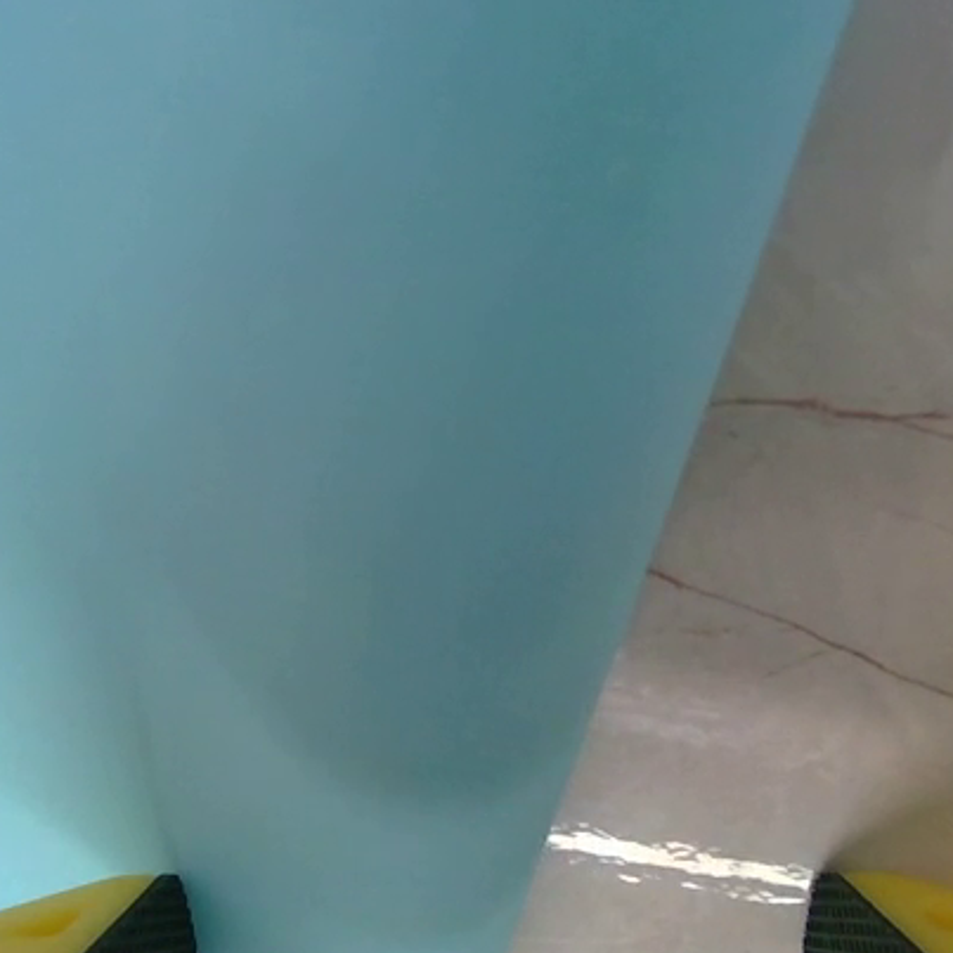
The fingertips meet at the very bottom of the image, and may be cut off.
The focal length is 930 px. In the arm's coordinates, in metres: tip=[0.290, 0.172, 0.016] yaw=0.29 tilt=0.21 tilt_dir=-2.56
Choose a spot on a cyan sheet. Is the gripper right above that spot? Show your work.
Cyan sheet: pixel (228, 367)
Where the gripper would land: (501, 905)
Offset right in the picture ≈ -0.020 m
Offset up in the picture ≈ 0.056 m
Picture right, in the arm's axes = (cos(yaw), sin(yaw)) = (cos(0.29), sin(0.29)) = (0.958, 0.286)
Picture up, in the arm's axes = (-sin(yaw), cos(yaw)) = (-0.286, 0.958)
Move = offset right * picture right + offset up * picture up = -0.020 * (0.958, 0.286) + 0.056 * (-0.286, 0.958) = (-0.035, 0.048) m
Target = tip + move = (0.290, 0.172) + (-0.035, 0.048) = (0.255, 0.220) m
Length of the move = sqrt((-0.035)^2 + 0.048^2) = 0.059 m
Lined up (within 0.02 m)? 0.059 >= 0.02, so no
